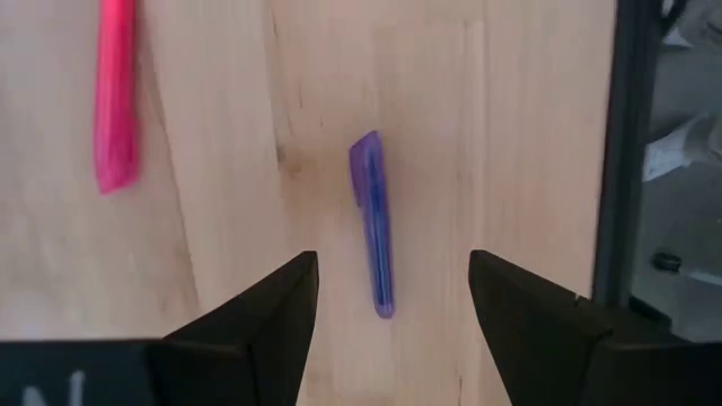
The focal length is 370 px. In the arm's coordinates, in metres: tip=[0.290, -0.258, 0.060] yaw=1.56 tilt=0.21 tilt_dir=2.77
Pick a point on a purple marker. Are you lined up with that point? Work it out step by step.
Purple marker: pixel (373, 220)
Where the gripper would land: (376, 228)
Offset right in the image ≈ -0.002 m
Offset up in the image ≈ 0.004 m
Image right, in the arm's axes = (cos(yaw), sin(yaw)) = (cos(1.56), sin(1.56)) = (0.011, 1.000)
Image up, in the arm's axes = (-sin(yaw), cos(yaw)) = (-1.000, 0.011)
Move = offset right × image right + offset up × image up = -0.002 × (0.011, 1.000) + 0.004 × (-1.000, 0.011) = (-0.004, -0.002) m
Goal = tip + move = (0.290, -0.258) + (-0.004, -0.002) = (0.286, -0.260) m
Length of the move = √((-0.004)² + (-0.002)²) = 0.004 m
Lined up (within 0.02 m)? 0.004 < 0.02, so yes
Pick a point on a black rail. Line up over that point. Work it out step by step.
Black rail: pixel (632, 170)
Where the gripper would land: (376, 228)
Offset right in the image ≈ 0.122 m
Offset up in the image ≈ 0.026 m
Image right, in the arm's axes = (cos(yaw), sin(yaw)) = (cos(1.56), sin(1.56)) = (0.011, 1.000)
Image up, in the arm's axes = (-sin(yaw), cos(yaw)) = (-1.000, 0.011)
Move = offset right × image right + offset up × image up = 0.122 × (0.011, 1.000) + 0.026 × (-1.000, 0.011) = (-0.025, 0.122) m
Goal = tip + move = (0.290, -0.258) + (-0.025, 0.122) = (0.265, -0.136) m
Length of the move = √((-0.025)² + 0.122²) = 0.125 m
Lined up before the move (within 0.02 m)? 0.125 ≥ 0.02, so no
